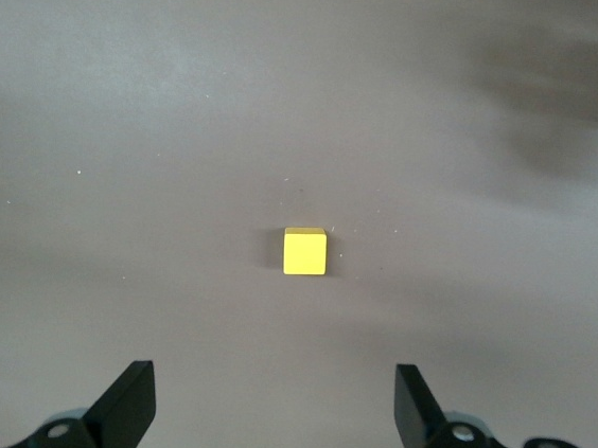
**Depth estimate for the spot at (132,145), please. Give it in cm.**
51.9

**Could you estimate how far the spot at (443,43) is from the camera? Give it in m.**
0.491

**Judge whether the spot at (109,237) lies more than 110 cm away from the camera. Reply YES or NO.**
NO.

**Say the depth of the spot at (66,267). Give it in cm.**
54.6

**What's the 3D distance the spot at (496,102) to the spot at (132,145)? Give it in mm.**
458

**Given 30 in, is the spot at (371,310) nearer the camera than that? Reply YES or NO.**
YES.

